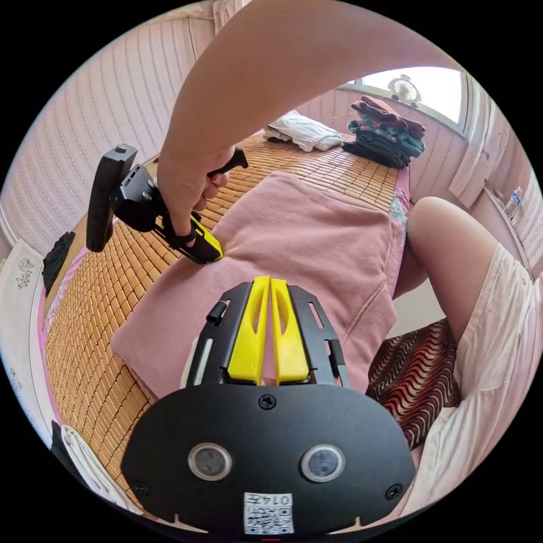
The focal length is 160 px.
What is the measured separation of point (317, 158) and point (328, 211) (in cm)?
42.3

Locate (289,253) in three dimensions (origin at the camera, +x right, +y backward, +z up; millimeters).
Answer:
(25, -250, 38)

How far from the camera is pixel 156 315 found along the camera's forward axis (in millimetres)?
218

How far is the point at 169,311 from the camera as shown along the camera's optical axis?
0.725 feet

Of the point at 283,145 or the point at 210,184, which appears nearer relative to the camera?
the point at 210,184

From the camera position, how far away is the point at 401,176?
1.463 ft

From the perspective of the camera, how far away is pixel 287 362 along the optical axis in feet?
0.214

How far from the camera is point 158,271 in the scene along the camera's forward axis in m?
0.297

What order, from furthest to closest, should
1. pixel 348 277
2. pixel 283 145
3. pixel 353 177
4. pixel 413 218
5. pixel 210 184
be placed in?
1. pixel 283 145
2. pixel 353 177
3. pixel 413 218
4. pixel 348 277
5. pixel 210 184

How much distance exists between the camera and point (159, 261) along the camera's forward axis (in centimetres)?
30.7

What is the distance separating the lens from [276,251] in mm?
257

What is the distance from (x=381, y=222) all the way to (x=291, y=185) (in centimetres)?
19.7

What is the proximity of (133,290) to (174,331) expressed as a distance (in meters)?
0.191

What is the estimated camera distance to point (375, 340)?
7.36 inches

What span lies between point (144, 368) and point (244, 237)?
0.922 feet

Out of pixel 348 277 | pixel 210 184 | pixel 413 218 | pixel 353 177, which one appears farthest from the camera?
pixel 353 177

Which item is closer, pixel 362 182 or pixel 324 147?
pixel 362 182

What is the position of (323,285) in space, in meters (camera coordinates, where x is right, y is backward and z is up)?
(0.071, -0.224, -0.013)

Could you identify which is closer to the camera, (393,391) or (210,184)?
(210,184)

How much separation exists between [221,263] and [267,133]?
812mm

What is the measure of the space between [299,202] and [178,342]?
12.64 inches

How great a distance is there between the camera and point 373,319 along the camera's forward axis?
0.195 meters

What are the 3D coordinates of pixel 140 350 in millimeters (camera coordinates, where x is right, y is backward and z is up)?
(-218, -190, -119)
